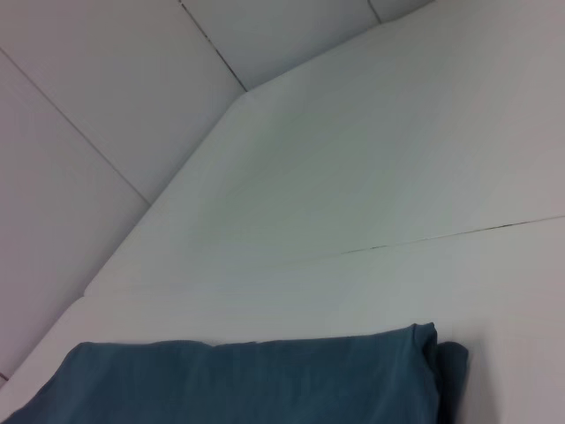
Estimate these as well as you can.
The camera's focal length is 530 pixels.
Input: Find the distance between the spot at pixel x=298, y=308 and the camera.
Output: 48.4 cm
Input: In terms of depth, which comes first from the camera: the spot at pixel x=529, y=405 or the spot at pixel x=44, y=65?
Output: The spot at pixel x=529, y=405
Input: Quick one: depth of the spot at pixel x=267, y=94?
Output: 109.2 cm
Input: Distance from the spot at pixel x=529, y=405 to the spot at pixel x=380, y=391?
Output: 9.7 cm
Input: How far into the scene is the spot at pixel x=483, y=86, counting from the camera?
Output: 58.1 cm
